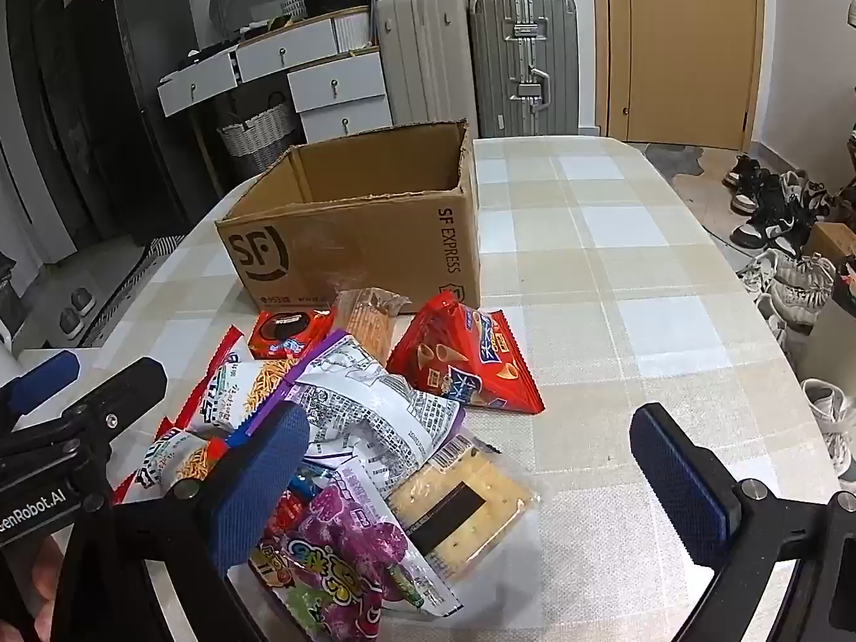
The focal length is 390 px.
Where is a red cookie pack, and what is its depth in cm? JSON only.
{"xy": [459, 353], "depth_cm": 23.2}
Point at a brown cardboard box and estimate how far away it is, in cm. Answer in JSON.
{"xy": [379, 206], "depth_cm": 26.8}
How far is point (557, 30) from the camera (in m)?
1.132
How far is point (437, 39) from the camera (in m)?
1.170
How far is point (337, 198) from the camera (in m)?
0.435
